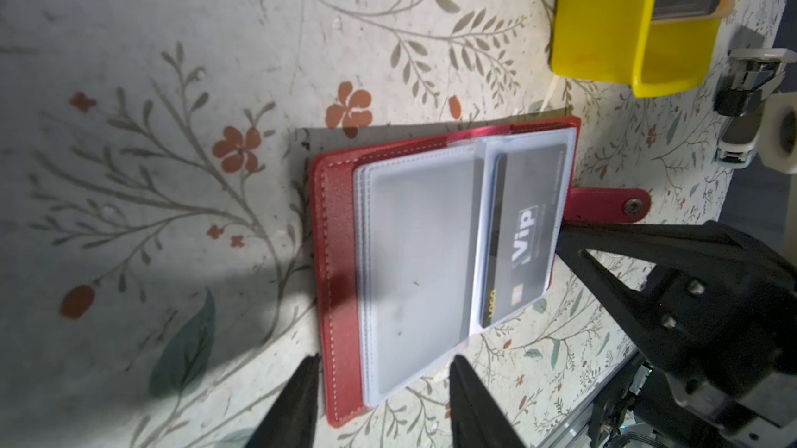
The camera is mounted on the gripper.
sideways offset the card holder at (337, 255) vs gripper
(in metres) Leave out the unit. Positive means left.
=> 0.014
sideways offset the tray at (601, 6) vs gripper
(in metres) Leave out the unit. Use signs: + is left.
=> -0.090
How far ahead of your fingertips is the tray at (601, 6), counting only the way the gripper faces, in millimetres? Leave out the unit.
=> 84
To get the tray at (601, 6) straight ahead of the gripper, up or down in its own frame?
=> up
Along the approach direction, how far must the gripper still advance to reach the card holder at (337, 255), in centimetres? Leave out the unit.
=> 1.9
